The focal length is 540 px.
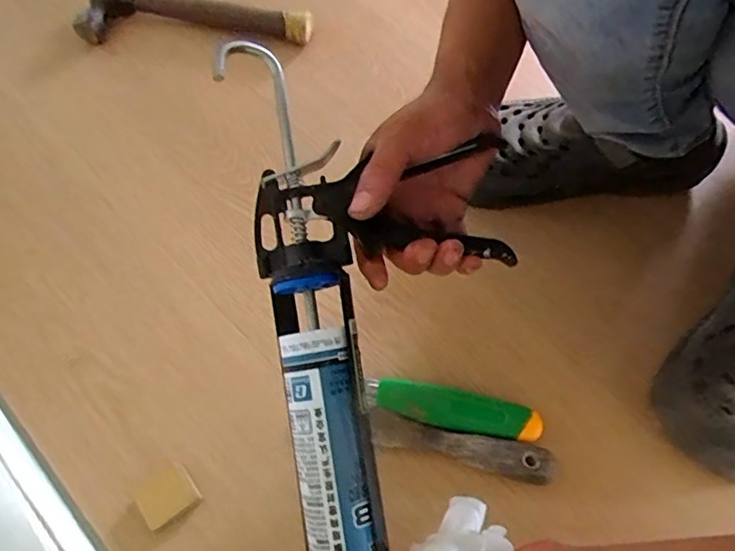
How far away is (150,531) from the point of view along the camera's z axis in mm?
427

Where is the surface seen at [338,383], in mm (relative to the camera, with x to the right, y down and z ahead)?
(-18, 67, 335)

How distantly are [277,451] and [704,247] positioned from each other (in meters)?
0.485

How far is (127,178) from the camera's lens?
565 millimetres

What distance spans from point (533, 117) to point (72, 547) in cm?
55.7

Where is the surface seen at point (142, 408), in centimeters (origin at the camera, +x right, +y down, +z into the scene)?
(-19.2, 11.3, 46.1)

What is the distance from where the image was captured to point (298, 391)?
33.5cm

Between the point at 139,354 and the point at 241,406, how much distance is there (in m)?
0.103

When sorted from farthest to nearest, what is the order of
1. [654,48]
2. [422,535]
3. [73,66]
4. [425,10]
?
[425,10] → [73,66] → [422,535] → [654,48]

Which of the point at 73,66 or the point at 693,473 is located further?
the point at 73,66

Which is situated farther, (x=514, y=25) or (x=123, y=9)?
(x=123, y=9)

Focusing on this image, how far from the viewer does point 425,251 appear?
35.8 cm

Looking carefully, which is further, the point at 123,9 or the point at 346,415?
the point at 123,9

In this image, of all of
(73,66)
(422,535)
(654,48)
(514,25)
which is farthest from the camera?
(73,66)

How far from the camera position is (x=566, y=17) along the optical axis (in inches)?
11.88

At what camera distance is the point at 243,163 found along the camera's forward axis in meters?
0.612

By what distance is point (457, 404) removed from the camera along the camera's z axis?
1.513ft

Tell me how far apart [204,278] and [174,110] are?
0.821 ft

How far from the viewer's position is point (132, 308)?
499 millimetres

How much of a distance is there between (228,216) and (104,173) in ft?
0.447

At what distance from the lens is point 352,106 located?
68.6 centimetres

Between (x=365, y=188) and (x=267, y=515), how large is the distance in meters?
0.278

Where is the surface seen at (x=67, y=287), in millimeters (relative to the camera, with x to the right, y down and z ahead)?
(-283, 11, 508)
